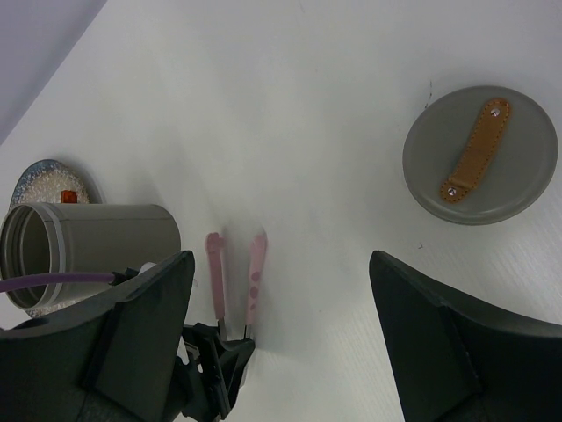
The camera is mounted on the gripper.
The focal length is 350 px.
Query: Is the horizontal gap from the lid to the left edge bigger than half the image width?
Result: yes
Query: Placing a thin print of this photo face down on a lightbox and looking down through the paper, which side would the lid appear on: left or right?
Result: left
